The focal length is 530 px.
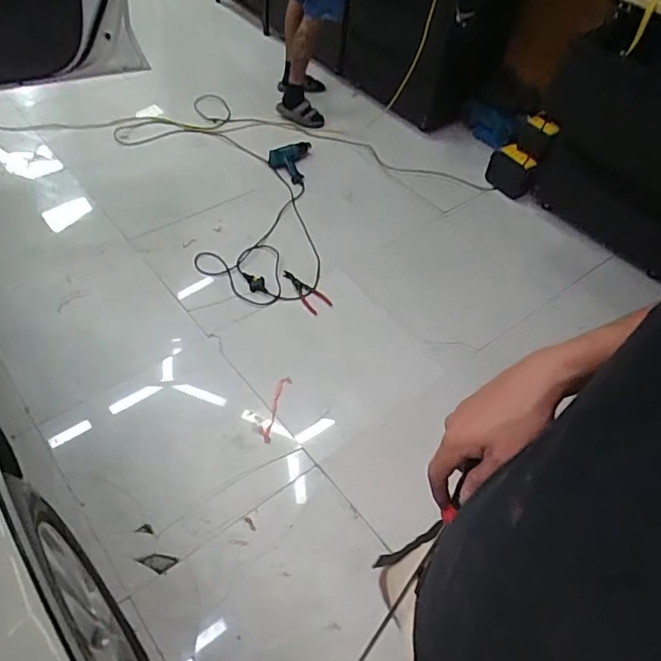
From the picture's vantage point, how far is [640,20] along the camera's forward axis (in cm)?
170.1

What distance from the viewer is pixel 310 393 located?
1687mm

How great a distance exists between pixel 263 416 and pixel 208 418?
0.556ft

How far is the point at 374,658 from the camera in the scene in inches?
47.59

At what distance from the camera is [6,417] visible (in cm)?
149.0

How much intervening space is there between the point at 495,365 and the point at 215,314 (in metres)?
0.99

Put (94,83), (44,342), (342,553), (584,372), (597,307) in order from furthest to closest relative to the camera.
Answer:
1. (94,83)
2. (597,307)
3. (44,342)
4. (342,553)
5. (584,372)

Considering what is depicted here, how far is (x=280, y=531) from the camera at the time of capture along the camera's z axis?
1.40m

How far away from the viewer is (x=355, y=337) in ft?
6.07

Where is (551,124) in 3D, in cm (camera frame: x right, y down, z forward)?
(85.6, -79.5, 213.1)

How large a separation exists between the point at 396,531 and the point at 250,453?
1.544ft

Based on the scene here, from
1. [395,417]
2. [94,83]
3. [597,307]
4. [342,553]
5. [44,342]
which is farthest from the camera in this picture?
[94,83]

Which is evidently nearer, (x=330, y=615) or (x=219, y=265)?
(x=330, y=615)

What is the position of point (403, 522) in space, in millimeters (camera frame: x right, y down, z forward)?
(207, 543, 1475)

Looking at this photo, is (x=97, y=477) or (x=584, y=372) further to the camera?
(x=97, y=477)

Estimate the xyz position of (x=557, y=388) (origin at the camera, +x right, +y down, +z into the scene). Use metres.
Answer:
(0.179, 0.046, 0.423)

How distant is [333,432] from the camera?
161.2 centimetres

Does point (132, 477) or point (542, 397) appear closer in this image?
point (542, 397)

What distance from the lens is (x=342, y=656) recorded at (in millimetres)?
1207

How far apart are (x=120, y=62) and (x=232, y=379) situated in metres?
1.49

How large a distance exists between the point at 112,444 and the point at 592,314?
1732 millimetres

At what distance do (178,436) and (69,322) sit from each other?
24.59 inches

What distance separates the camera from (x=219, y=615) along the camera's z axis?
4.060 feet
